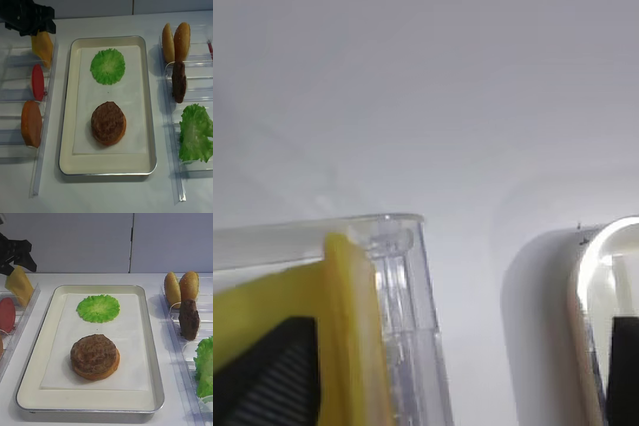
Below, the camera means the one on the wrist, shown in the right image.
Prompt: Should the TCP slide left or right to align with the tray seen at (586, 253)?
Response: Right

Prompt: Forward gap along the gripper's axis between gripper tips and the tray seen at (586, 253)?
Response: Approx. 3.5 inches

